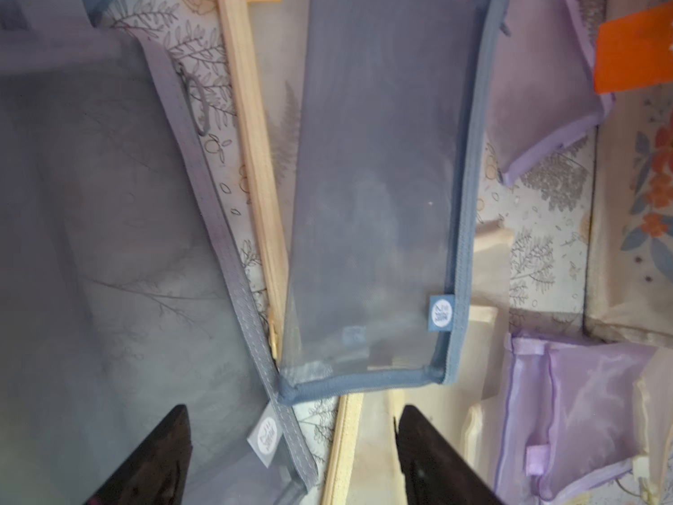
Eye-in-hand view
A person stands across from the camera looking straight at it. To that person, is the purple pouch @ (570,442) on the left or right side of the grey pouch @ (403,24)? left
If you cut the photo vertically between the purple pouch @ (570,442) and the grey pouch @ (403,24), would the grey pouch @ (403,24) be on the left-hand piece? yes
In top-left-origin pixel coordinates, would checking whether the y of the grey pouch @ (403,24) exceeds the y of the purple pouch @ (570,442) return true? no
